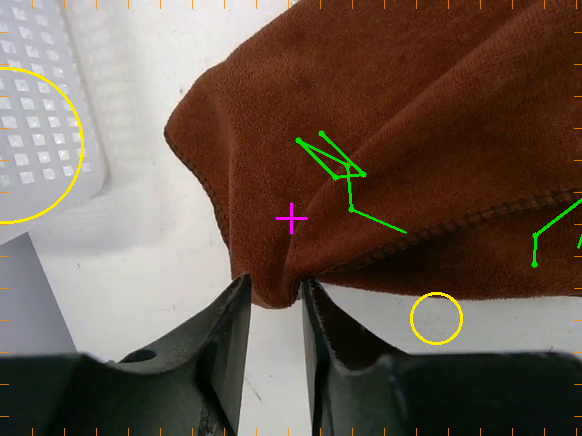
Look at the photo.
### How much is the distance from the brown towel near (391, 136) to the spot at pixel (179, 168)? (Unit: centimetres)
14.5cm

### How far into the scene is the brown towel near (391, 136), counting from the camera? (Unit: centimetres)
12.9cm

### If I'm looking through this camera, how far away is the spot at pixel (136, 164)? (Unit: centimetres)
24.7cm

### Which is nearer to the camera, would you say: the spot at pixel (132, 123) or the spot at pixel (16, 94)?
The spot at pixel (16, 94)

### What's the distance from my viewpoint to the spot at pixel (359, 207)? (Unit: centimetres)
14.0cm

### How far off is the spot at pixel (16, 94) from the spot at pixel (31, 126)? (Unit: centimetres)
1.8cm

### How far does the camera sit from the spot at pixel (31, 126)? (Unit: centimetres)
20.7cm

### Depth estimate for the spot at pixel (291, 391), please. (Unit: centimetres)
23.0cm

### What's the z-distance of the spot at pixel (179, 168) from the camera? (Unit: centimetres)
22.5cm

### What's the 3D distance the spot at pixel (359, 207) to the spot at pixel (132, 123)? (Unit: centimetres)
17.7cm

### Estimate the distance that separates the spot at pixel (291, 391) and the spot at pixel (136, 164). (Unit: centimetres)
18.6cm

